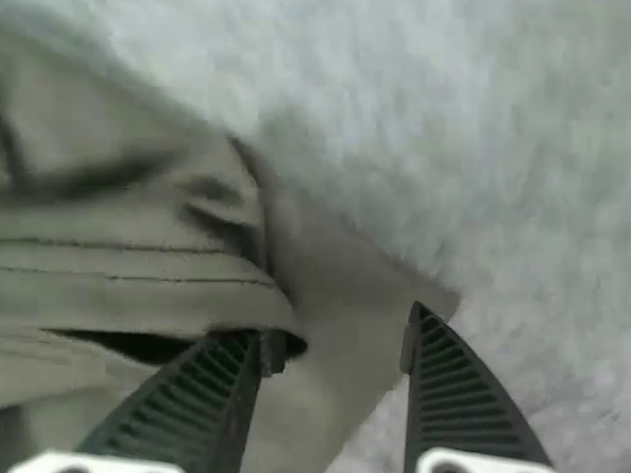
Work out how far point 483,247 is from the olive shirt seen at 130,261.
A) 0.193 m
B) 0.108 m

B

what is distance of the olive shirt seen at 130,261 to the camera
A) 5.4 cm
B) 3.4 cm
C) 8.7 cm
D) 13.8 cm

D

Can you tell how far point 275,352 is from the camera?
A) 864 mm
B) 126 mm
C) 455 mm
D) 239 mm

B

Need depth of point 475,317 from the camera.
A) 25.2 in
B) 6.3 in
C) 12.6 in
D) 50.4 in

B

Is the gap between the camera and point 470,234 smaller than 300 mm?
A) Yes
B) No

A

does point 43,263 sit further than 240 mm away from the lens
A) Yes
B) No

B

